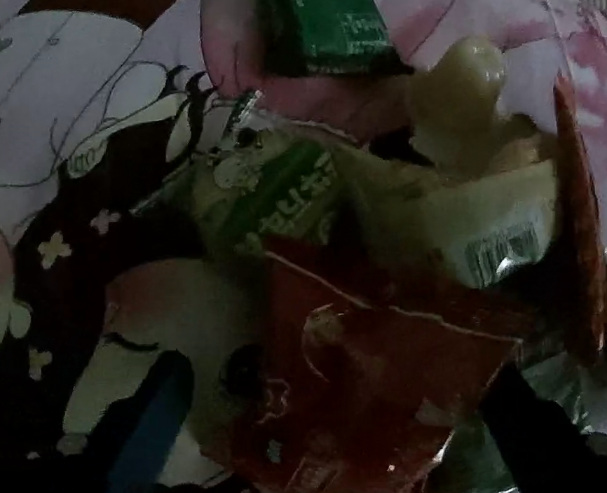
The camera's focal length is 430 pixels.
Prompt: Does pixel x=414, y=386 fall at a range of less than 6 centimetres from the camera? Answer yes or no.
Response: No.

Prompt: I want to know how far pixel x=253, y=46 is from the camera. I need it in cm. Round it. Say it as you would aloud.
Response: Seventeen centimetres.

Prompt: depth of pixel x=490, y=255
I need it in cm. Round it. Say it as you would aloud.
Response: Eleven centimetres.

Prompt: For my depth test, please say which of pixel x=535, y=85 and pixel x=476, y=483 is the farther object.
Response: Pixel x=535, y=85.

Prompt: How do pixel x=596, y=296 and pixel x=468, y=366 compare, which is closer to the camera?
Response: Pixel x=468, y=366.

